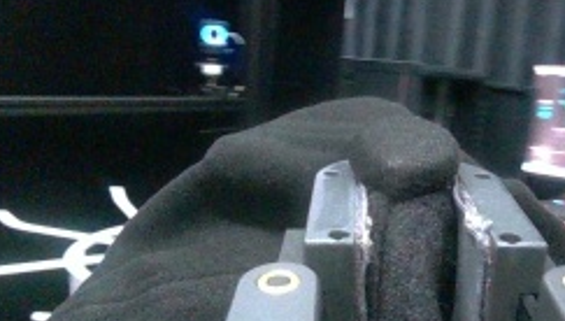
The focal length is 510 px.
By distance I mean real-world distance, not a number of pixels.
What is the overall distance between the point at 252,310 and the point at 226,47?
1.540 meters

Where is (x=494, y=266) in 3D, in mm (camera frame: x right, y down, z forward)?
(33, 16, 75)

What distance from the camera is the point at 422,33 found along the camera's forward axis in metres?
2.096

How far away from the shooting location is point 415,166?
0.106m

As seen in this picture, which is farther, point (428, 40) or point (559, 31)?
point (428, 40)

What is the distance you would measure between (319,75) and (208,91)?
0.335m

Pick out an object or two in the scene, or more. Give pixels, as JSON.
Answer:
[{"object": "black cap", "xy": [245, 217]}]

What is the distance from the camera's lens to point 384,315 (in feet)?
0.269

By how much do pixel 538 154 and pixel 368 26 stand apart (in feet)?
3.499

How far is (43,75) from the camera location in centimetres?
125.0

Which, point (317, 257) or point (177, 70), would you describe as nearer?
point (317, 257)

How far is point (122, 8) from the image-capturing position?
53.06 inches

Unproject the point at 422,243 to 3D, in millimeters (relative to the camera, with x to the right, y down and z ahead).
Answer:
(26, 15, 91)

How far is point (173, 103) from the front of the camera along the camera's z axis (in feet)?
4.657

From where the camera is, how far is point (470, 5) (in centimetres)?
200.1

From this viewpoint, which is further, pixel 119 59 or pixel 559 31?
pixel 559 31

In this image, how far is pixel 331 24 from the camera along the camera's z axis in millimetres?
1401

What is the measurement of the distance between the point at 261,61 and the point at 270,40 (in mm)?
69
